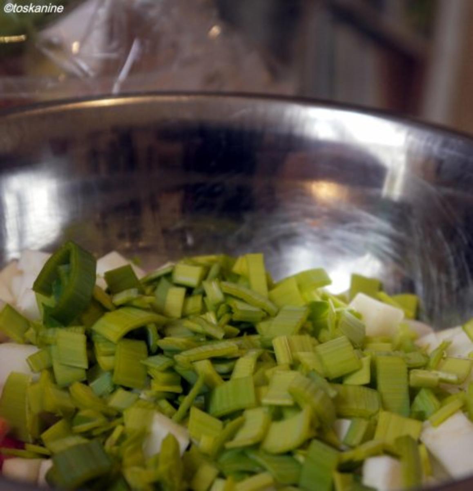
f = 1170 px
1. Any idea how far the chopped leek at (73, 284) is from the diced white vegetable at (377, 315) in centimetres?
12.0
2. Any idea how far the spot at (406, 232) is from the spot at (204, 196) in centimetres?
8.6
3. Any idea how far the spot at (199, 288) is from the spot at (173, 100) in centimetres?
9.5
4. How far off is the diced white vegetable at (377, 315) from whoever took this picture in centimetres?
44.7
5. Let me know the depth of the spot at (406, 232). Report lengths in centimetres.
48.7
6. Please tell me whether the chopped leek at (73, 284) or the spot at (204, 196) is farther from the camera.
spot at (204, 196)
